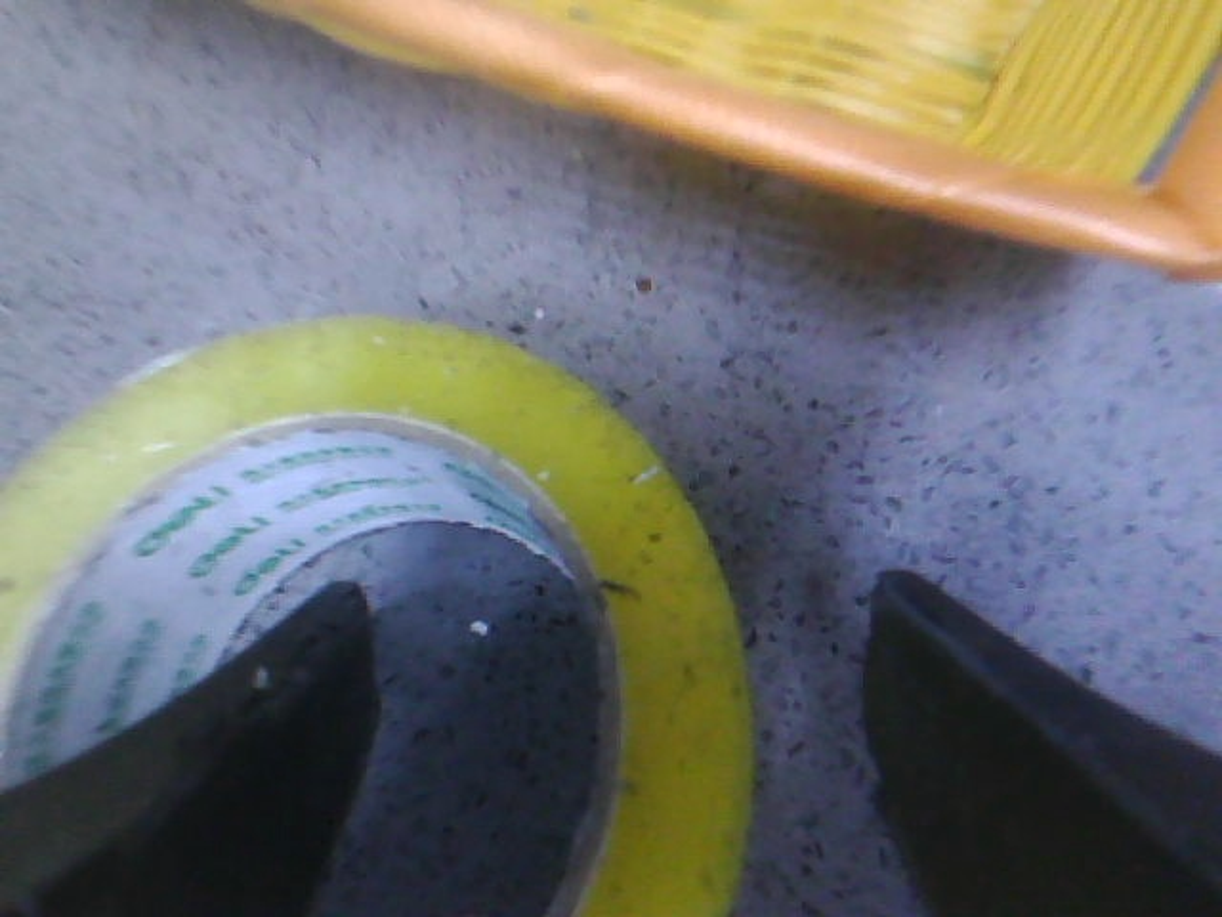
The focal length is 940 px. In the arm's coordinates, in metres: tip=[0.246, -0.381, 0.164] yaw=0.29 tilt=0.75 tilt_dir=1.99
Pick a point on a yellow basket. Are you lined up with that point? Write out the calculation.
Yellow basket: pixel (1016, 119)
Where the gripper would land, going straight down: (609, 688)
Error right in the image ~ 0.067 m
Error up in the image ~ 0.097 m
Image right, in the arm's axes = (cos(yaw), sin(yaw)) = (cos(0.29), sin(0.29)) = (0.958, 0.286)
Image up, in the arm's axes = (-sin(yaw), cos(yaw)) = (-0.286, 0.958)
Move = error right * image right + error up * image up = 0.067 * (0.958, 0.286) + 0.097 * (-0.286, 0.958) = (0.036, 0.112) m
New position = tip + move = (0.246, -0.381) + (0.036, 0.112) = (0.282, -0.269) m
Distance to move = sqrt(0.036**2 + 0.112**2) = 0.118 m
Lined up (within 0.02 m)? 0.118 >= 0.02, so no
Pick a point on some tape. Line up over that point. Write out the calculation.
Tape: pixel (281, 444)
Where the gripper would land, going straight down: (609, 688)
Error right in the image ~ -0.045 m
Error up in the image ~ 0.031 m
Image right, in the arm's axes = (cos(yaw), sin(yaw)) = (cos(0.29), sin(0.29)) = (0.958, 0.286)
Image up, in the arm's axes = (-sin(yaw), cos(yaw)) = (-0.286, 0.958)
Move = error right * image right + error up * image up = -0.045 * (0.958, 0.286) + 0.031 * (-0.286, 0.958) = (-0.052, 0.017) m
New position = tip + move = (0.246, -0.381) + (-0.052, 0.017) = (0.194, -0.364) m
Distance to move = sqrt((-0.052)**2 + 0.017**2) = 0.055 m
Already lined up (within 0.02 m)? 0.055 >= 0.02, so no
